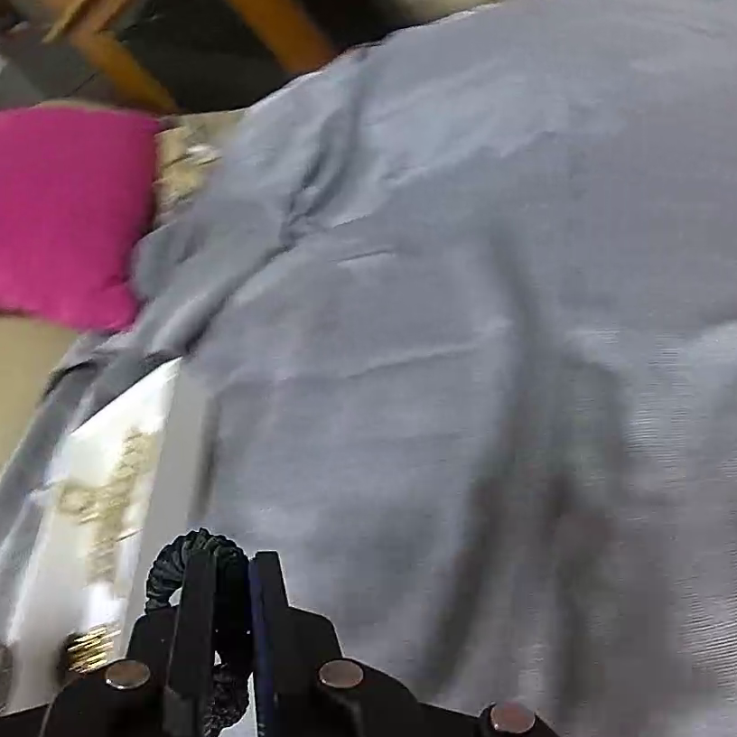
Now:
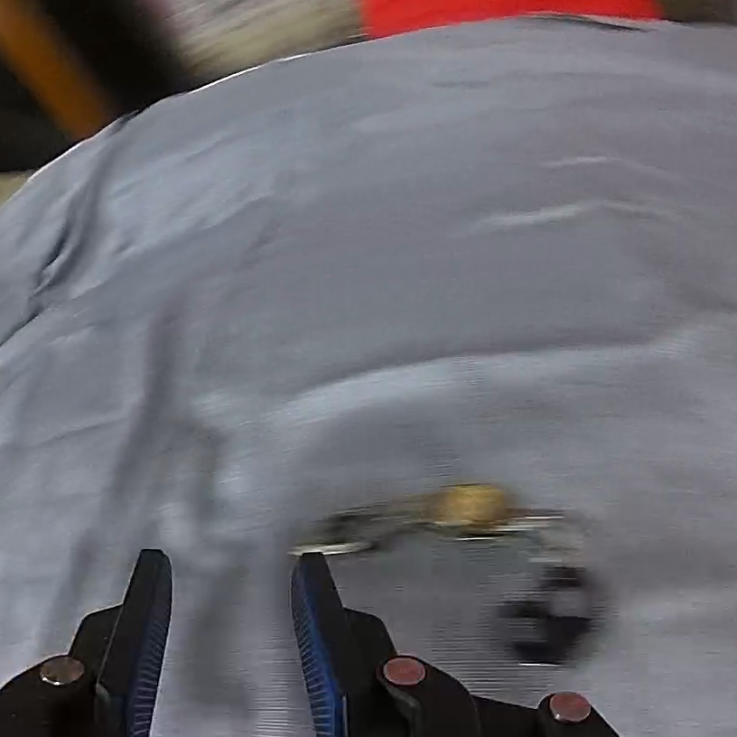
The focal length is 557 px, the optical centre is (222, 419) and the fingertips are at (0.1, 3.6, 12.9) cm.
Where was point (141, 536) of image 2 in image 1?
[553, 486]
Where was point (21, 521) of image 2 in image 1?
[345, 467]
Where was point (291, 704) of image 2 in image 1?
out of view
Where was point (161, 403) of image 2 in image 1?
[534, 332]
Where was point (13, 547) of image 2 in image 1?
[340, 499]
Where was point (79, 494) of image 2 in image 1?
[434, 435]
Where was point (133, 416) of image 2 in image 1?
[504, 345]
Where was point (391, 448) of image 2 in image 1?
out of view
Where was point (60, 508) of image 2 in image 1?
[406, 452]
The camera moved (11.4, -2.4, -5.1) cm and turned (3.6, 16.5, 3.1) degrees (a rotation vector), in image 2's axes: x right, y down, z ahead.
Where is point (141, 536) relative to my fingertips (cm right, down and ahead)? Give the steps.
Same point in image 1: (553, 486)
Lens distortion: too large to triangulate
Depth by eye ≈ 27.4 cm
Right of the camera ≈ -4.1 cm
Down from the camera ≈ 5.9 cm
From the fingertips = (right, down, depth) - fingertips = (-4.1, 5.9, 27.4) - (0.1, 3.6, 12.9) = (-4.2, 2.3, 14.5) cm
Is that point where the fingertips would close? no
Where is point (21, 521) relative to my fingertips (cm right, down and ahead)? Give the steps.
Same point in image 1: (345, 467)
Lens distortion: too large to triangulate
Depth by eye ≈ 34.4 cm
Right of the camera ≈ -13.2 cm
Down from the camera ≈ 6.7 cm
From the fingertips = (right, down, depth) - fingertips = (-13.2, 6.7, 34.4) - (0.1, 3.6, 12.9) = (-13.3, 3.1, 21.5) cm
Is that point where the fingertips would close? no
